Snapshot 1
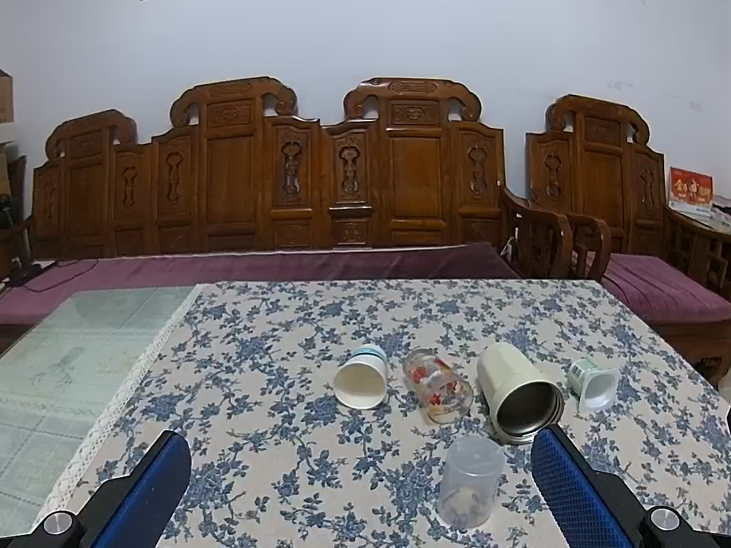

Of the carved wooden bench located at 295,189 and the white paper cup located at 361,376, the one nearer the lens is the white paper cup.
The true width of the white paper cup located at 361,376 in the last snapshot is 9 cm.
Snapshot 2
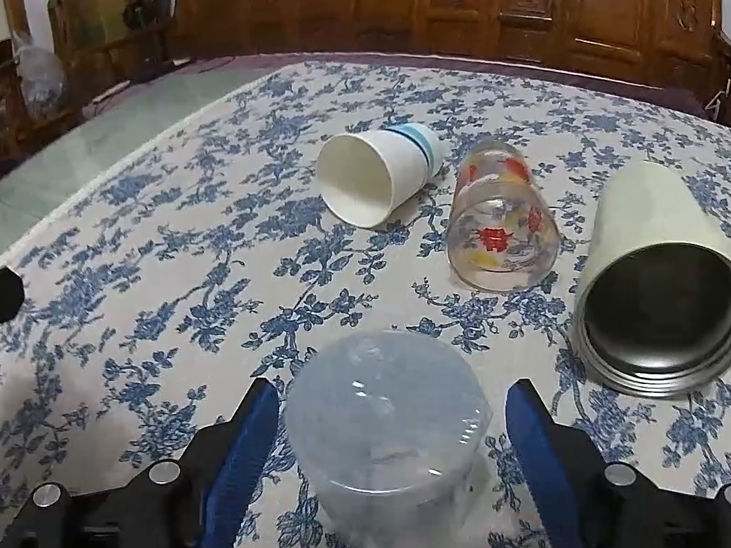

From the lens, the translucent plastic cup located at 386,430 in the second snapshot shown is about 11 cm away.
